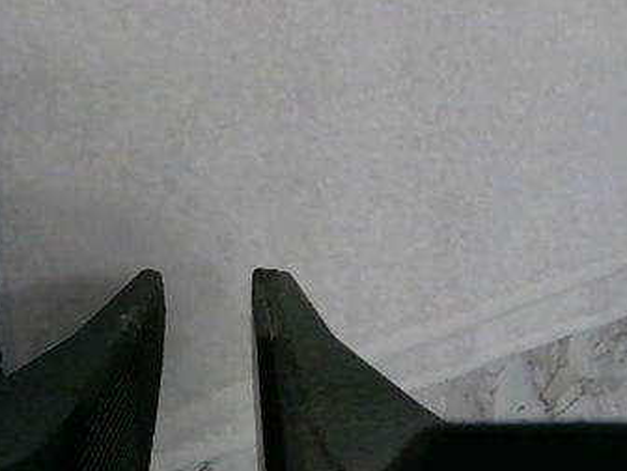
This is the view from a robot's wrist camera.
Q: Ranking the point at column 366, row 421 and the point at column 555, row 348 by distance from the camera, which comes out farther? Reply in plain English.
A: Between the point at column 366, row 421 and the point at column 555, row 348, the more distant from the lens is the point at column 555, row 348.
Q: Length of the straight line joining the point at column 545, row 193 and the point at column 430, row 131? Reply in plain English.
A: Straight-line distance, the point at column 545, row 193 to the point at column 430, row 131: 5.9 cm.
Q: Estimate the distance from the camera to the point at column 58, row 43. Reply in plain English.
A: Looking through the camera, the point at column 58, row 43 is about 14.9 cm away.
Q: In three-dimensional space, how far apart are the point at column 245, row 169 and the point at column 549, row 296? Reply in plain English.
A: Between the point at column 245, row 169 and the point at column 549, row 296, the distance is 13.1 cm.
Q: How much depth separates the point at column 430, row 131 from the point at column 549, row 296? Reply in plain English.
A: The distance from the camera to the point at column 549, row 296 minus the distance to the point at column 430, row 131 comes out to 4.6 cm.
Q: Distance of the point at column 545, row 193 from the lens? Reply in plain English.
A: From where the picture was taken, the point at column 545, row 193 is about 26.3 cm away.
Q: what depth is the point at column 245, row 169 at
Reply in plain English.
A: In this image, the depth of the point at column 245, row 169 is roughly 18.2 cm.
Q: How far off is the point at column 555, row 348 from the point at column 366, row 421? Reply in plain English.
A: Measured in 3D, the distance from the point at column 366, row 421 to the point at column 555, row 348 is 20.9 cm.
